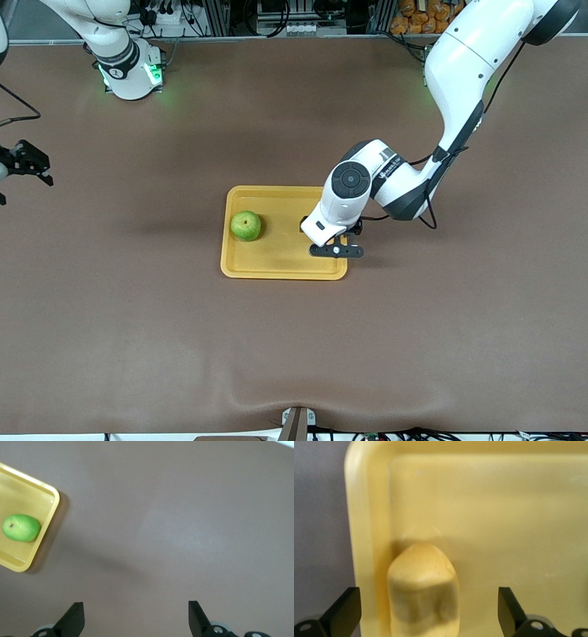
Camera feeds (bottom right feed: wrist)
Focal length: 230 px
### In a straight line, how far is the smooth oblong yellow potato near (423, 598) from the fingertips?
I estimate 7 millimetres.

